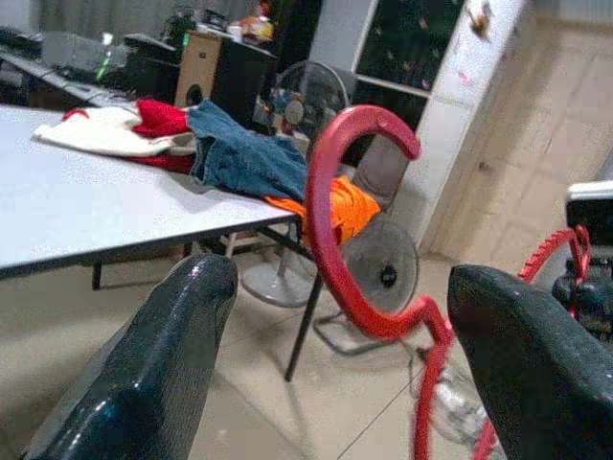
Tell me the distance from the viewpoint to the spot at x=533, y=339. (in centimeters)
~6.8 centimeters.

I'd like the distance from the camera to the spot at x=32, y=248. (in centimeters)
~43.9 centimeters.

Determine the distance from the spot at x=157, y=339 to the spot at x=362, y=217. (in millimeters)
~1064 millimeters.

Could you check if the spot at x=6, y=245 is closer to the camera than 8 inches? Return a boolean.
False

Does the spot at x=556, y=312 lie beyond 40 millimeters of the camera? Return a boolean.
True

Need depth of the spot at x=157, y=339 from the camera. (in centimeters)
~6.3 centimeters.

